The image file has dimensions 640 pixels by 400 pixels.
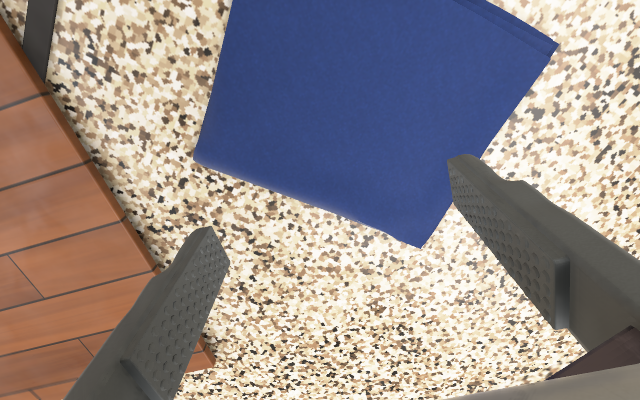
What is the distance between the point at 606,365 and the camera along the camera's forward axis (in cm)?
5.3

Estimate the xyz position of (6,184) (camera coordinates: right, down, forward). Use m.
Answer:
(-0.234, -0.012, 0.246)

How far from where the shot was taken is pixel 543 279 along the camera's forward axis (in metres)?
0.077

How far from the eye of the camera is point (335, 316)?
32.2cm

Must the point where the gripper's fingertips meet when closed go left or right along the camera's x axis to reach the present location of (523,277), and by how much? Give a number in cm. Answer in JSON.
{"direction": "right", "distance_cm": 5.0}

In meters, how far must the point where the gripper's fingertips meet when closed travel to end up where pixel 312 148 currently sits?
0.108

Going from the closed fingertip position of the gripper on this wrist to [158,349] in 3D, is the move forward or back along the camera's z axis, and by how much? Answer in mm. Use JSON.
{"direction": "back", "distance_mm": 49}

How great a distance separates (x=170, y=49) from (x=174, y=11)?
0.075 feet

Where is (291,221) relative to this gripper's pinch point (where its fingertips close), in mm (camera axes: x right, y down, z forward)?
(-28, 11, 130)

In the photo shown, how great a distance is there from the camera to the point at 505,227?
91 millimetres

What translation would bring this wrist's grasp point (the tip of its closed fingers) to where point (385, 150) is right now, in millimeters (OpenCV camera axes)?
(44, -44, 99)

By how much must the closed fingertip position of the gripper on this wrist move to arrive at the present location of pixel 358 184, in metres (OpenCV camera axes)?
(0.025, -0.019, 0.110)

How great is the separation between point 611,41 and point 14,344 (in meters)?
0.553

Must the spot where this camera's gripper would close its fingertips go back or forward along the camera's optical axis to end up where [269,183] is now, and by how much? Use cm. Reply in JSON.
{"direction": "forward", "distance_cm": 10.6}

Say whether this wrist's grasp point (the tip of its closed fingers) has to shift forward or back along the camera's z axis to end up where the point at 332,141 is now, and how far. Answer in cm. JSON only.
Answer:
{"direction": "forward", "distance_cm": 9.5}

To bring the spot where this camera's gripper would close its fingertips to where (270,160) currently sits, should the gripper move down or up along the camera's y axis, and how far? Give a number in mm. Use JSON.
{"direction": "up", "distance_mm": 36}

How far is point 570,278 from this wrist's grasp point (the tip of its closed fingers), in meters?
0.090

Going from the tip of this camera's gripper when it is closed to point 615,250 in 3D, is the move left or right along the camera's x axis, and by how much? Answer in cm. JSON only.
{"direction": "right", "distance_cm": 5.7}

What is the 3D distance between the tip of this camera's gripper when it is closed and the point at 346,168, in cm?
11.1

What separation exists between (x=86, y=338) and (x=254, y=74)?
0.295 meters
